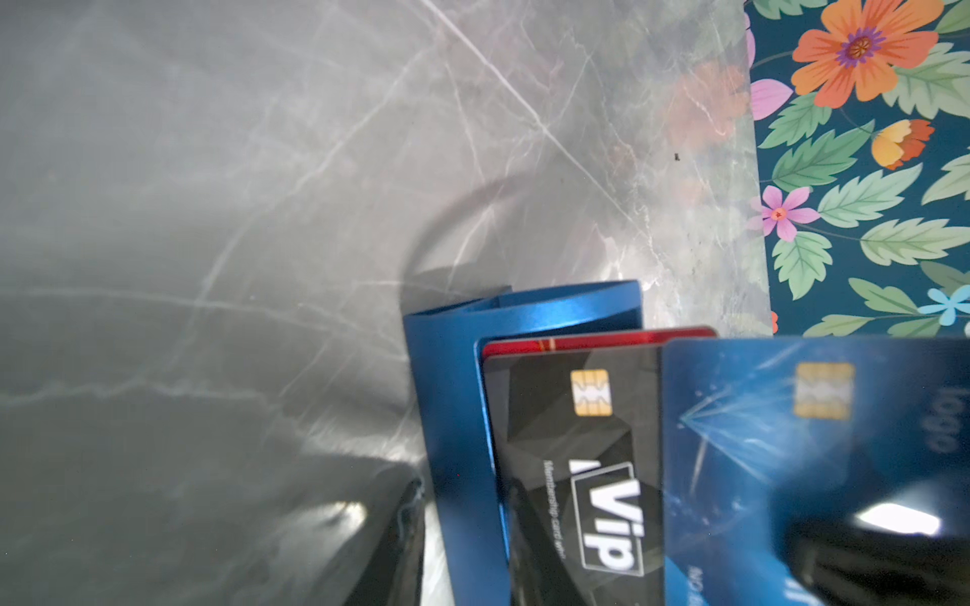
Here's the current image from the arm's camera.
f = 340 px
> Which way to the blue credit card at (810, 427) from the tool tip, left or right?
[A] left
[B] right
[B] right
